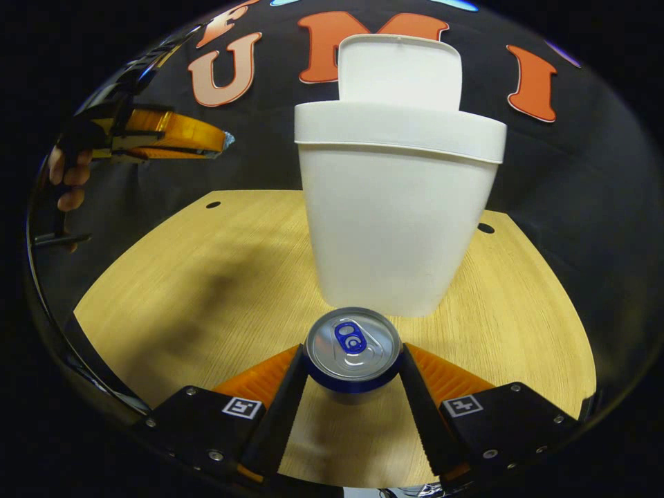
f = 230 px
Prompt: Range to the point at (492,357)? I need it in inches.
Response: 7.8 inches

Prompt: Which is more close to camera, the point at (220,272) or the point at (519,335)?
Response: The point at (519,335)

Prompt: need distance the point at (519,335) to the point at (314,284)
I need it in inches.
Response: 13.4 inches

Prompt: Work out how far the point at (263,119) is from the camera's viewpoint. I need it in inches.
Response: 20.0 inches

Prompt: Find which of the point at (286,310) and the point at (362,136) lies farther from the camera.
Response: The point at (286,310)

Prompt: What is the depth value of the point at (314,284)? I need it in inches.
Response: 13.7 inches

